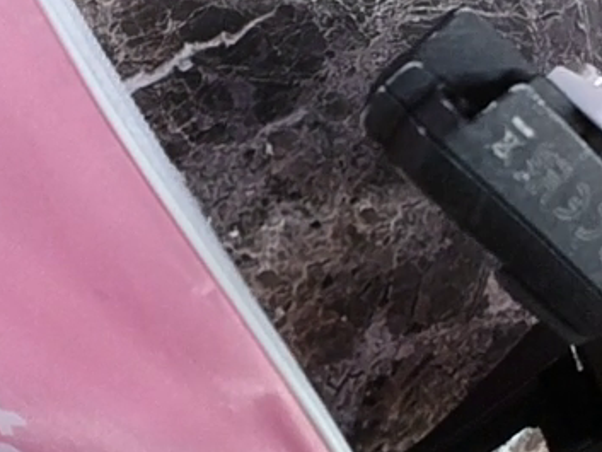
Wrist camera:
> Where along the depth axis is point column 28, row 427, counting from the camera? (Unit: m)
The depth is 0.104 m.
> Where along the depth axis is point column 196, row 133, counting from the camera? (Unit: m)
It's roughly 0.166 m from the lens.
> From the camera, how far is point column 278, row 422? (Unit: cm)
Somewhere near 9.4 cm.
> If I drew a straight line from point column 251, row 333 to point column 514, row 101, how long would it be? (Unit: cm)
It comes to 5.5 cm.
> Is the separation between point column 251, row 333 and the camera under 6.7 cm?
No.
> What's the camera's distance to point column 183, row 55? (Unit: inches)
Maybe 6.7 in.
